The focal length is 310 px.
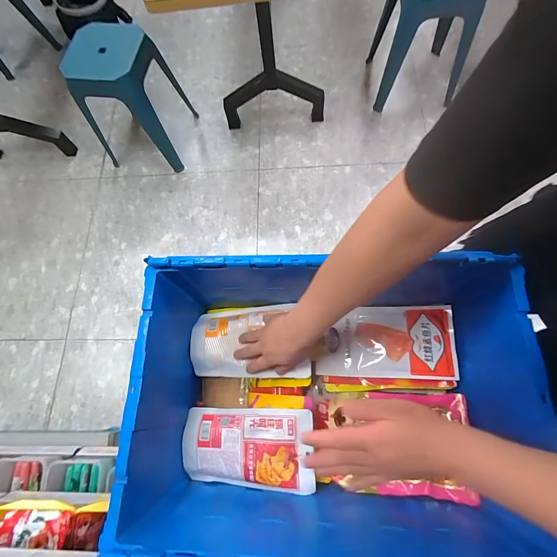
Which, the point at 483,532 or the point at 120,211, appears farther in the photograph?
the point at 120,211

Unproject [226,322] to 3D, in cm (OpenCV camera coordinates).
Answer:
(-10.8, 9.1, 65.3)

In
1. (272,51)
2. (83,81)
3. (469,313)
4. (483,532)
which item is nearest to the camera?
(483,532)

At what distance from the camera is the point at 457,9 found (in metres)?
1.150

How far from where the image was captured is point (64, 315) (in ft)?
4.171

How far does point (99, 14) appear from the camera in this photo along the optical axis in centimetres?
151.8

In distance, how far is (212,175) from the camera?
143.7cm

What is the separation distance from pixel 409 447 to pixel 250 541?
0.836 feet

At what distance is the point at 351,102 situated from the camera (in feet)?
4.837

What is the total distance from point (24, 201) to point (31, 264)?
0.960 feet

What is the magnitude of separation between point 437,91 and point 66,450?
2035 millimetres

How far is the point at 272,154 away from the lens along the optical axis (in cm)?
144.2

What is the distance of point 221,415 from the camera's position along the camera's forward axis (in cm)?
59.9

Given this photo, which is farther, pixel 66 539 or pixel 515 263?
pixel 66 539

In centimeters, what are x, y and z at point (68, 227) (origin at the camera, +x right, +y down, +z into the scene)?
(-92.3, -22.5, 138.0)

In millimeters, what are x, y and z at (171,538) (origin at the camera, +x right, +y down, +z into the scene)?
(-143, 347, 418)

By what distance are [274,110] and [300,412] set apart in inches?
56.93

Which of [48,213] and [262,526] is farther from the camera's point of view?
[48,213]

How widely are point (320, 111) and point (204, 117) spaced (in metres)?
0.551

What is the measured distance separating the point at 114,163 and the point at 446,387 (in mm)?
1532

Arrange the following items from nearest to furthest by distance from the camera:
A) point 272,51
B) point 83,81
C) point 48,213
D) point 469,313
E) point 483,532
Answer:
point 483,532, point 469,313, point 83,81, point 272,51, point 48,213

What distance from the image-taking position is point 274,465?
560 mm

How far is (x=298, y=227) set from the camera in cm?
132.6
